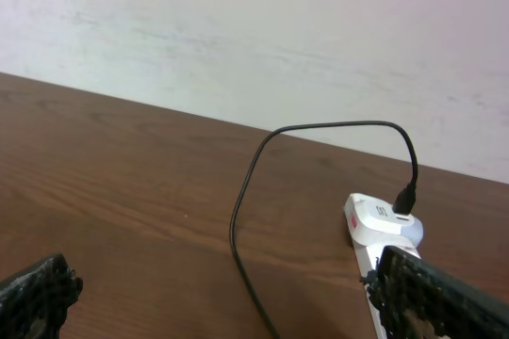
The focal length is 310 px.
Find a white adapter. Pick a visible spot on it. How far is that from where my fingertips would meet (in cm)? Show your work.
Where the fingertips would meet: at (216, 280), depth ≈ 9.5 cm
White adapter: at (382, 229), depth ≈ 31.9 cm
Ahead = object depth − fingertip depth = 31.9 − 9.5 = 22.4 cm
Right of the fingertips ≈ 17.4 cm
Down from the fingertips ≈ 2.9 cm
Distance = √(ahead² + right² + down²) = √(22.4² + 17.4² + 2.9²) = 28.5 cm
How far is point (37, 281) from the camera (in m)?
0.08
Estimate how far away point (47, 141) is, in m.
0.46
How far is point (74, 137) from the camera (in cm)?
47.6
